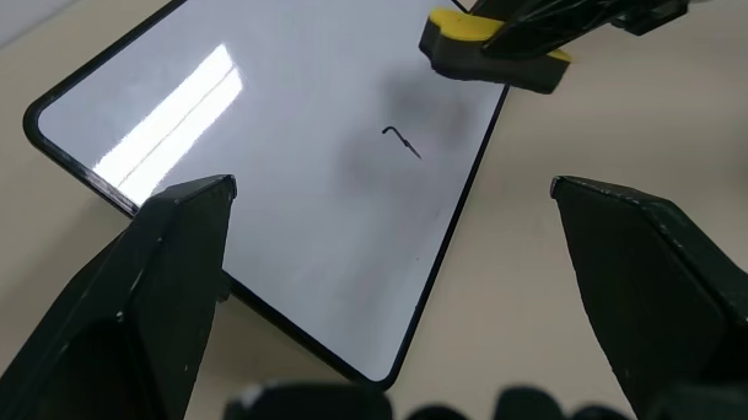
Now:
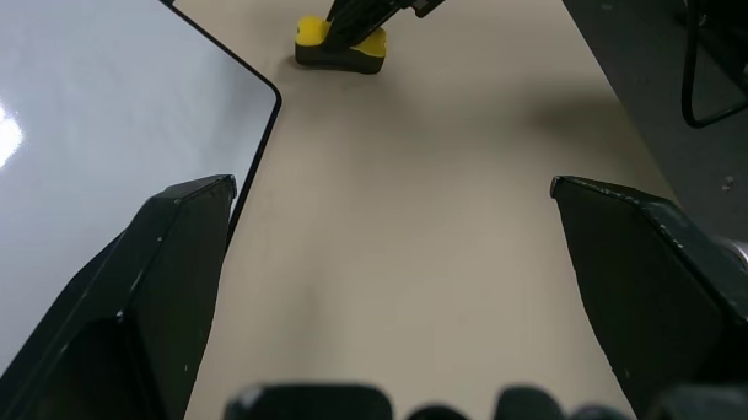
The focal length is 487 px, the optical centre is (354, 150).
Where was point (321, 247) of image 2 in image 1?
[546, 211]
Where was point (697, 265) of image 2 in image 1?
on the gripper
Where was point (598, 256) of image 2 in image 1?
on the gripper
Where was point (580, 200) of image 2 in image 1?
on the gripper
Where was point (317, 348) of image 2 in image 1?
[535, 298]
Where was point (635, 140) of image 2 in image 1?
out of view
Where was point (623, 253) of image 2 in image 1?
on the gripper
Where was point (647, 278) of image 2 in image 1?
on the gripper
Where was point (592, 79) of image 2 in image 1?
out of view
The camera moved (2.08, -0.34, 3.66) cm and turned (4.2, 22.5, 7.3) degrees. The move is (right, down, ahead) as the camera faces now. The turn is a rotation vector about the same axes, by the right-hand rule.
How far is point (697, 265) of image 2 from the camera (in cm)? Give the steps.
Match in image 1: it moves with the camera, so can't triangulate
Depth ≈ 6.3 cm
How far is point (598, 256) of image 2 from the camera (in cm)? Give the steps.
Match in image 1: it moves with the camera, so can't triangulate
Depth ≈ 8.5 cm
